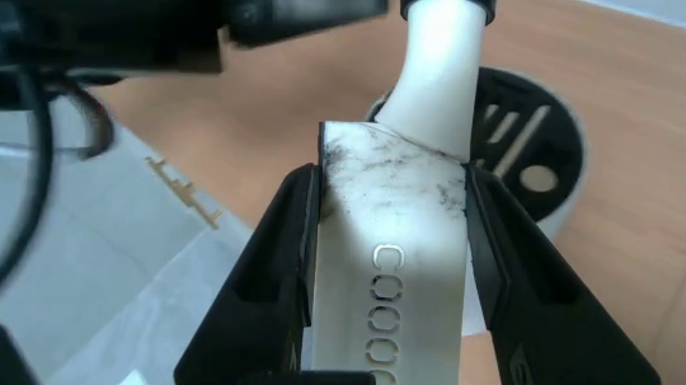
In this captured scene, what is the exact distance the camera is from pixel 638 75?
55.9 centimetres

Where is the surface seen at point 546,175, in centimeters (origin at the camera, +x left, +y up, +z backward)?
(-13.1, 1.1, -26.2)

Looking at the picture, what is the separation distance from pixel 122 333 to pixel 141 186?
1.781ft

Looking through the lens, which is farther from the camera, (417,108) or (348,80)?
(348,80)

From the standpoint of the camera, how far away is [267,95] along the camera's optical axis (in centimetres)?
66.6

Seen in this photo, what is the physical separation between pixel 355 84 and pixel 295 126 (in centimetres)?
11.8

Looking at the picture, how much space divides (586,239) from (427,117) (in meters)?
0.393

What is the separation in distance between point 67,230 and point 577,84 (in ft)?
3.912

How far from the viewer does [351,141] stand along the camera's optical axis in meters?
0.132

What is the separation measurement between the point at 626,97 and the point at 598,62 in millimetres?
75

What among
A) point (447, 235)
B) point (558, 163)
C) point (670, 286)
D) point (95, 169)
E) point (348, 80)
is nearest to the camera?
point (447, 235)

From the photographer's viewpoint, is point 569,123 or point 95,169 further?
point 95,169

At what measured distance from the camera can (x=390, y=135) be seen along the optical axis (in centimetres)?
13.0

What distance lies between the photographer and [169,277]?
1447 millimetres

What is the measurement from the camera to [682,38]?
565mm

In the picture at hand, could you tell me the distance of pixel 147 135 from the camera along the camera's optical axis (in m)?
0.663

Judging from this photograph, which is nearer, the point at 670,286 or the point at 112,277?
the point at 670,286

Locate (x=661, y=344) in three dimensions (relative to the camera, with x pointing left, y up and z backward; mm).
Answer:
(-293, -140, -368)

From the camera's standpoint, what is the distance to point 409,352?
12.5cm

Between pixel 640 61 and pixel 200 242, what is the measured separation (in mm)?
1357

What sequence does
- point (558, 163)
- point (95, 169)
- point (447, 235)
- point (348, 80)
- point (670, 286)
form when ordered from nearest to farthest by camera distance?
point (447, 235) < point (558, 163) < point (670, 286) < point (348, 80) < point (95, 169)

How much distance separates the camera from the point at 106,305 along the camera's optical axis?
51.88 inches

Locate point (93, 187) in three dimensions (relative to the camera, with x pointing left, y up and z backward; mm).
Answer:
(637, 13, -1086)
